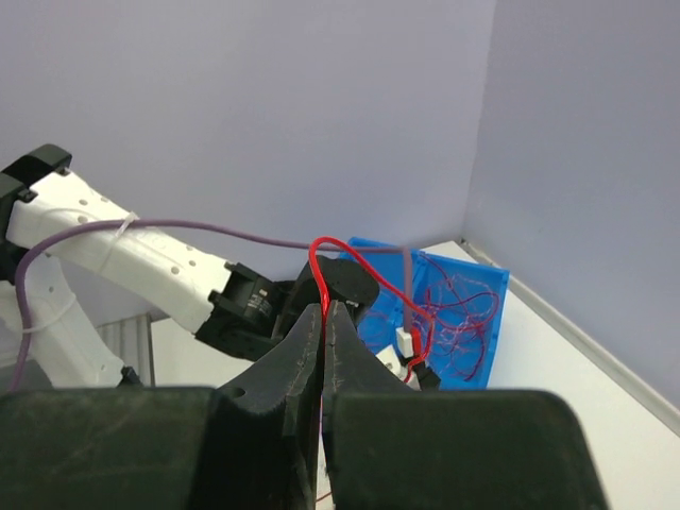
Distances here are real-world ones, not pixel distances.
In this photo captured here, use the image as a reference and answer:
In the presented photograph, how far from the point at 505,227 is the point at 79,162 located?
80.2 centimetres

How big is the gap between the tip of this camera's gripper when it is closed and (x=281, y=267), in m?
0.752

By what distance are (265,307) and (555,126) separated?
23.94 inches

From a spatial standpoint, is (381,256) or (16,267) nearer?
(16,267)

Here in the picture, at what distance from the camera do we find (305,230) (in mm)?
864

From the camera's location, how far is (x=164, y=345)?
76.2 cm

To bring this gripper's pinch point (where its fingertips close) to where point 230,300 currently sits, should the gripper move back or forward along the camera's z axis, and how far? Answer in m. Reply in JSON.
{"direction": "forward", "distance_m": 0.239}

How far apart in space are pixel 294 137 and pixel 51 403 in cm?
75.0

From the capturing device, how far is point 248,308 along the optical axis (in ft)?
1.277

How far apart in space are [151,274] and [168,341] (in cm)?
44.4

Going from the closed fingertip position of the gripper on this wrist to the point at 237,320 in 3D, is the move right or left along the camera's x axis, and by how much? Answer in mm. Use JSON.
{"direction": "left", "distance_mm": 90}

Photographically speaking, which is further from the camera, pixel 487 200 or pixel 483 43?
pixel 487 200

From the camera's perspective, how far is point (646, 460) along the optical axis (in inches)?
22.48

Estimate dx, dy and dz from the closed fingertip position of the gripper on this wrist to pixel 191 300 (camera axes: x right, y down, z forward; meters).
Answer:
(-0.130, 0.019, 0.229)

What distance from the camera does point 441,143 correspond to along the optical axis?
0.881 meters

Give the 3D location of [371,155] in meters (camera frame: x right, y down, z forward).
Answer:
(0.058, -0.202, 0.829)

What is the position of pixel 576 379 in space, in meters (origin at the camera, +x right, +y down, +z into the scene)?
(0.385, 0.201, 0.684)

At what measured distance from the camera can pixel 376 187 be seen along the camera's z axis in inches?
34.49

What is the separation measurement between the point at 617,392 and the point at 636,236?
0.249 metres

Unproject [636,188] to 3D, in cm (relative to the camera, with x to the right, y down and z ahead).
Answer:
(43.7, -10.3, 61.6)

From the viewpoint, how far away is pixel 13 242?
0.354m

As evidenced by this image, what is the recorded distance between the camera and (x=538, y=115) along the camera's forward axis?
29.40 inches

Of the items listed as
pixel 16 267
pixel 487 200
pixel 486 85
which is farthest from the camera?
pixel 487 200

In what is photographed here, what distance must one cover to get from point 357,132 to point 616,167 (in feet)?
1.416

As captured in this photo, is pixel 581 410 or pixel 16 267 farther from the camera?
pixel 581 410

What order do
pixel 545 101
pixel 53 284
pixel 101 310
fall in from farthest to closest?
1. pixel 101 310
2. pixel 545 101
3. pixel 53 284

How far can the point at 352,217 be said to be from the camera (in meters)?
0.894
